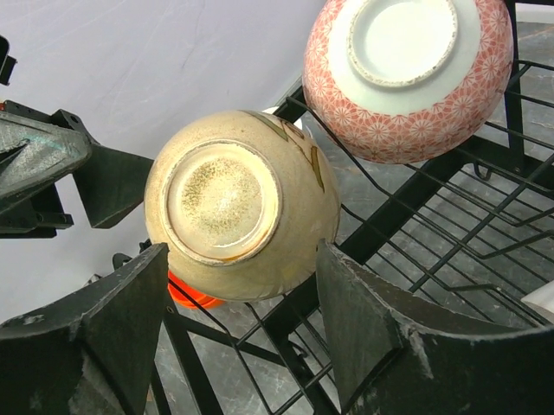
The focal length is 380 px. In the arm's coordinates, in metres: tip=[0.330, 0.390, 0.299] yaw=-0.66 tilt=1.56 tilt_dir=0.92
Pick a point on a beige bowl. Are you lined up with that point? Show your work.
Beige bowl: pixel (241, 205)
Where the gripper would land if lowered vertically: (411, 390)
Error right in the picture ≈ -0.004 m
Error up in the picture ≈ 0.028 m
Picture right, in the arm's axes = (cos(yaw), sin(yaw)) = (cos(-0.66), sin(-0.66)) = (0.790, -0.613)
Picture up, in the arm's axes = (-sin(yaw), cos(yaw)) = (0.613, 0.790)
Move = error right × picture right + error up × picture up = -0.004 × (0.790, -0.613) + 0.028 × (0.613, 0.790) = (0.014, 0.025) m
Target = tip + move = (0.330, 0.390) + (0.014, 0.025) = (0.344, 0.415) m
Distance to move = √(0.014² + 0.025²) = 0.029 m
Lined up (within 0.02 m)? 0.029 ≥ 0.02, so no
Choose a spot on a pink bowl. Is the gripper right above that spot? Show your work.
Pink bowl: pixel (409, 60)
Where the gripper would land if lowered vertically: (411, 390)
Error right in the picture ≈ 0.084 m
Error up in the picture ≈ 0.081 m
Picture right, in the arm's axes = (cos(yaw), sin(yaw)) = (cos(-0.66), sin(-0.66)) = (0.790, -0.613)
Picture up, in the arm's axes = (-sin(yaw), cos(yaw)) = (0.613, 0.790)
Move = error right × picture right + error up × picture up = 0.084 × (0.790, -0.613) + 0.081 × (0.613, 0.790) = (0.116, 0.012) m
Target = tip + move = (0.330, 0.390) + (0.116, 0.012) = (0.446, 0.402) m
Distance to move = √(0.116² + 0.012²) = 0.117 m
Lined up (within 0.02 m)? 0.117 ≥ 0.02, so no
